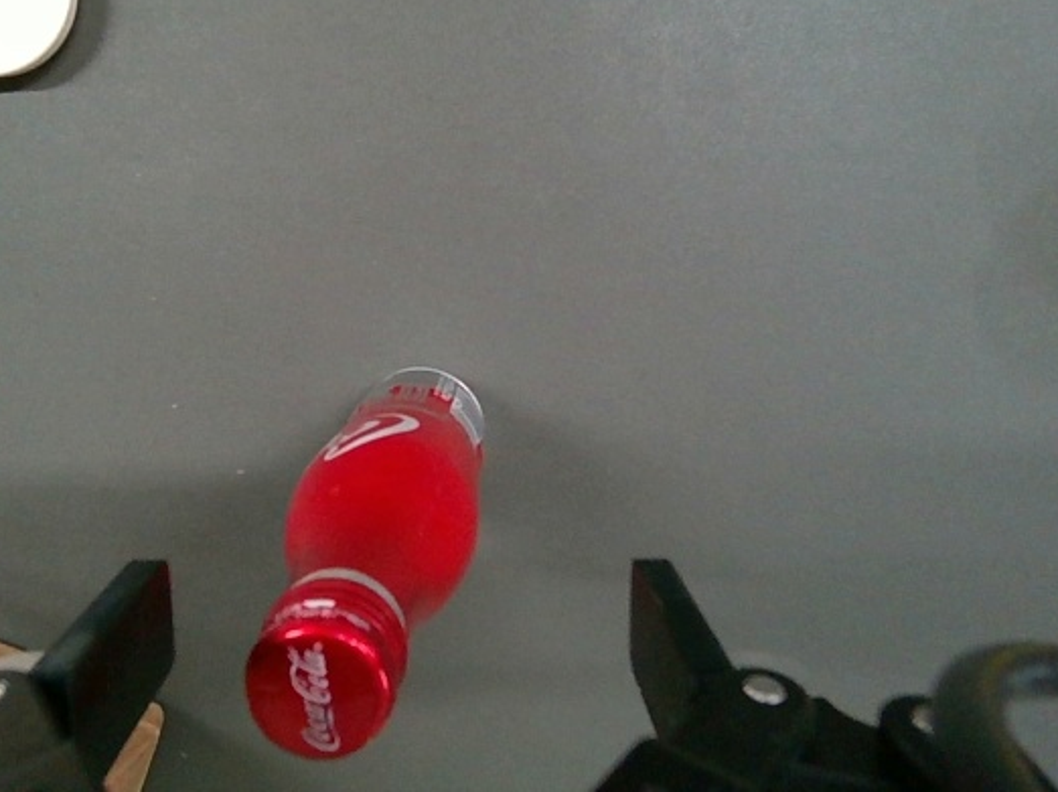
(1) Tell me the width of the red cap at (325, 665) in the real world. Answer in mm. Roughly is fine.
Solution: Roughly 26 millimeters.
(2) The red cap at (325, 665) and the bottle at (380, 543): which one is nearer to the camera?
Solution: the red cap
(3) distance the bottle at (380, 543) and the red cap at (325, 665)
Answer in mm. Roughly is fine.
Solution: Around 39 millimeters, point to point.
